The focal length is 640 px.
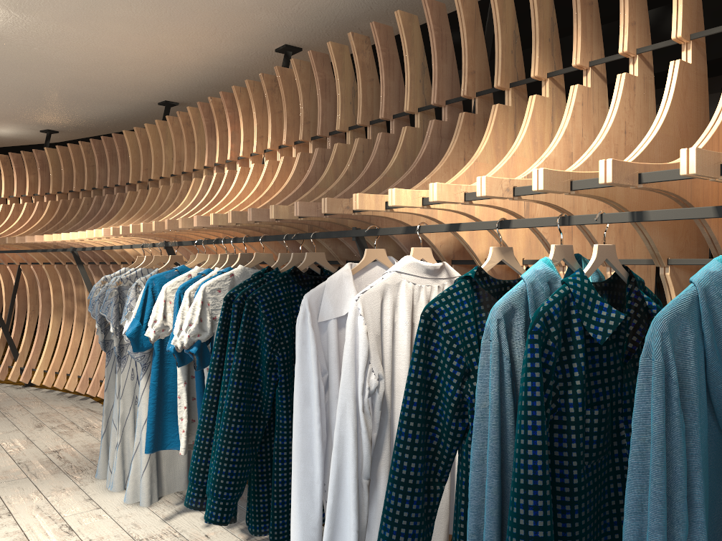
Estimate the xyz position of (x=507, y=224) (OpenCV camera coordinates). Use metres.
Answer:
(0.42, -0.13, 1.82)

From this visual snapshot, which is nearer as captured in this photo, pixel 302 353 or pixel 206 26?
pixel 302 353

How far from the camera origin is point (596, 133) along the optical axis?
239 cm

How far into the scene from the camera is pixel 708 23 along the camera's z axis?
3.74 meters

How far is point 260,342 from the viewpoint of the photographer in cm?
242

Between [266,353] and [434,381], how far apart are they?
2.87 ft

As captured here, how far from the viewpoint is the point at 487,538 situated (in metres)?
1.48

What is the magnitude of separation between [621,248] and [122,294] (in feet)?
9.10

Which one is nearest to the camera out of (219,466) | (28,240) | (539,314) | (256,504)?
(539,314)

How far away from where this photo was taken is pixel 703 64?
2.13 m

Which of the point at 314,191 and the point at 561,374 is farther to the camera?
the point at 314,191

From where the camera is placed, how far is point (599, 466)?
152 centimetres

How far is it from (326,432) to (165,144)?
3863mm

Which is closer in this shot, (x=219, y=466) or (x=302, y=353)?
(x=302, y=353)

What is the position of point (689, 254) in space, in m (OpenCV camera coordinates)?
(1.08, -0.05, 2.08)

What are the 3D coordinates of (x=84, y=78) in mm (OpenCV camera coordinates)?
(-2184, -1520, 5009)

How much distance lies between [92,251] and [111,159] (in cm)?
90

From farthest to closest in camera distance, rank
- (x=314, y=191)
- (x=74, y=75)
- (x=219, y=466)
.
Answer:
1. (x=74, y=75)
2. (x=314, y=191)
3. (x=219, y=466)

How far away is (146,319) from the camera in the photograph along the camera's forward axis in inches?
124

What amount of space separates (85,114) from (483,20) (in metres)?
4.08

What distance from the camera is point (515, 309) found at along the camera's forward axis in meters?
1.53

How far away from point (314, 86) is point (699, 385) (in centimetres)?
302

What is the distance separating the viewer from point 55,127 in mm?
6824
